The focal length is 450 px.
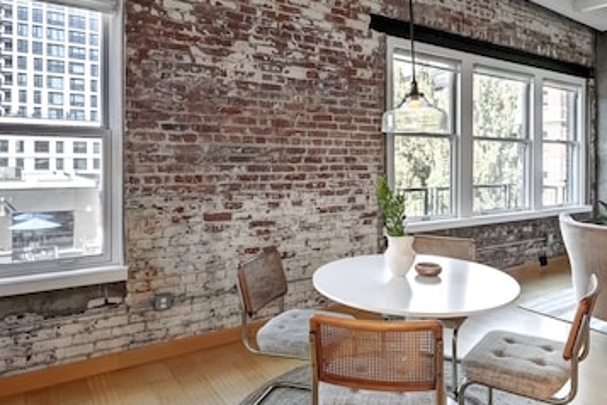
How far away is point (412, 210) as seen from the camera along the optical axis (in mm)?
4644

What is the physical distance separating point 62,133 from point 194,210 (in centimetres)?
95

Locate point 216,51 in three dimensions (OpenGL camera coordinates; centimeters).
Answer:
(-61, 112, -343)

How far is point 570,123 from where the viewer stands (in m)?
6.00

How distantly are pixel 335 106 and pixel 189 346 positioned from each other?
2.23m

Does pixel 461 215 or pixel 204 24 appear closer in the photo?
pixel 204 24

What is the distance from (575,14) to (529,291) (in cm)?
370

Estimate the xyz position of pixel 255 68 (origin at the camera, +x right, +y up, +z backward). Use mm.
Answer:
(-345, 1048, -3589)

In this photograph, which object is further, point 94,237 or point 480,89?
point 480,89

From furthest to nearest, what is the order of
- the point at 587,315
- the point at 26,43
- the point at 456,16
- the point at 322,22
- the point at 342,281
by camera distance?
the point at 456,16
the point at 322,22
the point at 26,43
the point at 342,281
the point at 587,315

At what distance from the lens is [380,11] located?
4123mm

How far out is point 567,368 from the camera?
196 cm

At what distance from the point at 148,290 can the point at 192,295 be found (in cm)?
31

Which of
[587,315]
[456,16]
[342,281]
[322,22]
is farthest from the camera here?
[456,16]

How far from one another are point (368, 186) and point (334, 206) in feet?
1.37

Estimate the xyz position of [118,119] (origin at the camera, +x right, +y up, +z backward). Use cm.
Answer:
(-119, 56, -321)

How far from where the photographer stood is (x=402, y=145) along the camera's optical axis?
178 inches

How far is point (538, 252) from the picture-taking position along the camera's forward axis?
549 centimetres

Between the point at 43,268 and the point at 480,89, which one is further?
the point at 480,89

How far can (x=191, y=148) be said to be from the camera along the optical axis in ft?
11.2

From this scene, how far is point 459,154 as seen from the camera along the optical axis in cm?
480

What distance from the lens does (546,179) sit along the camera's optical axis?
5.74m

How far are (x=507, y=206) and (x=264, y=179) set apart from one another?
3328 mm
